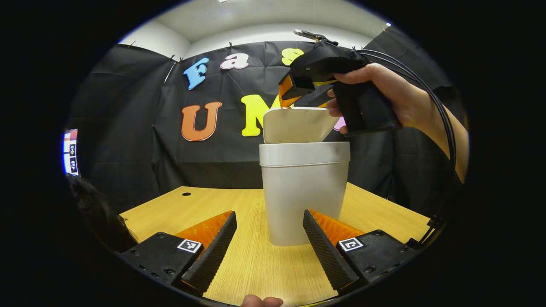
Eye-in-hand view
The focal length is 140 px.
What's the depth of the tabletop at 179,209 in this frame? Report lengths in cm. 41 centimeters
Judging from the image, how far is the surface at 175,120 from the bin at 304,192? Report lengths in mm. 894 millimeters
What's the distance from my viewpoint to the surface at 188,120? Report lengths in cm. 71 centimeters
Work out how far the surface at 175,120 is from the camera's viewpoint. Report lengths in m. 0.70 meters
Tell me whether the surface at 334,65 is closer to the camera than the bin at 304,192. yep
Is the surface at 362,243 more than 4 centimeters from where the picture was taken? yep
